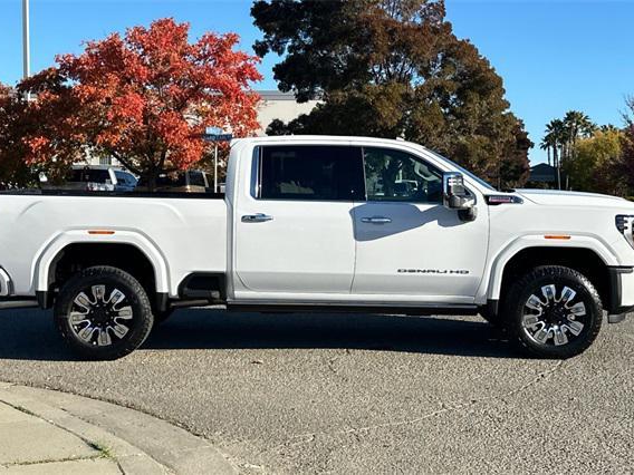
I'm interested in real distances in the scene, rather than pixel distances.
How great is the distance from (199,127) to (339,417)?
12494mm

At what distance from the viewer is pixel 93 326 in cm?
646

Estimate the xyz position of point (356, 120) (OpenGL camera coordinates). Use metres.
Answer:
(1.35, 3.98, -24.46)

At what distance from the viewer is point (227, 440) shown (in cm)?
465

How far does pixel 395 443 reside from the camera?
4613 millimetres

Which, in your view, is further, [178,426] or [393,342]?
[393,342]

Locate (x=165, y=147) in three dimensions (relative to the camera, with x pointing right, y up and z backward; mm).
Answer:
(-3556, 2113, -16822)

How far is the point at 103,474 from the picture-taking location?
393 cm

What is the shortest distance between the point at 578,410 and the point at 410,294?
181cm

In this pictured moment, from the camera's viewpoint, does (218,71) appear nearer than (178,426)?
No

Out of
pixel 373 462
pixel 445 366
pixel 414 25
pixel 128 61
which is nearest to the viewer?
pixel 373 462

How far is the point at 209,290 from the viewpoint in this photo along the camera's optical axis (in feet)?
21.4

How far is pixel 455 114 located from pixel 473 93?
1.05 m

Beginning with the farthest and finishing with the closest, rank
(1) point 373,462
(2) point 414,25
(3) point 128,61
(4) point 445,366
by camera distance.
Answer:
(2) point 414,25, (3) point 128,61, (4) point 445,366, (1) point 373,462

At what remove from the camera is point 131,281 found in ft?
21.2

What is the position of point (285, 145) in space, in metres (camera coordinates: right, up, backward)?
(-0.30, 0.86, -6.67)

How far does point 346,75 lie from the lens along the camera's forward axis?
26.6 metres

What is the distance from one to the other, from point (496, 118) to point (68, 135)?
17.3 metres

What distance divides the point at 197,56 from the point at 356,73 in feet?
33.2

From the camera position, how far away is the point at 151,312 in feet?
21.3

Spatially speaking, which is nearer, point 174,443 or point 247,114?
point 174,443

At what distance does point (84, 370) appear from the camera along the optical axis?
20.5 feet

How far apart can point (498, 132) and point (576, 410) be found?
78.0 feet
